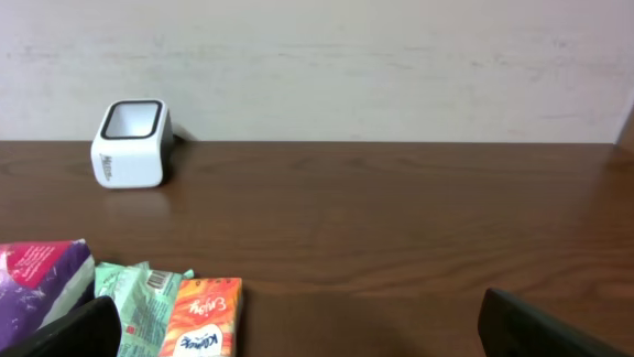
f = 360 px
Query: Which way should I jog the tool to line it up with the teal packet, left or right? Tell me briefly.
Result: Should be left.
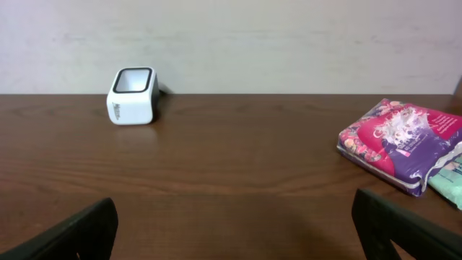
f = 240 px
Query: Which way should I jog the tool to line it up with the teal packet, left or right? Tell me briefly.
Result: Should be right.
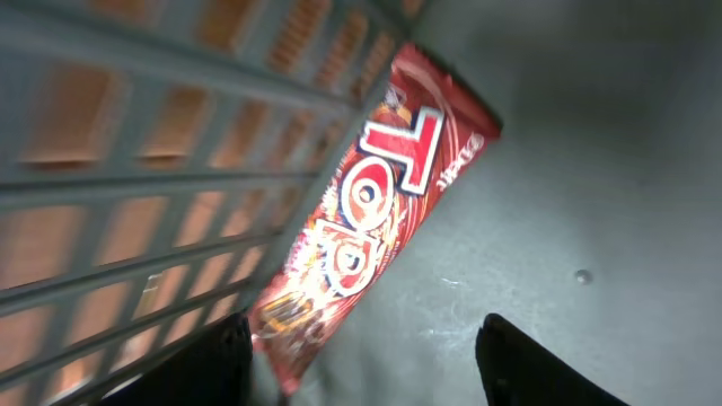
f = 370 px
Query: Which way should I jog the tool to line it up with the red snack packet, left or right? Tell me briefly.
Result: Should be right.
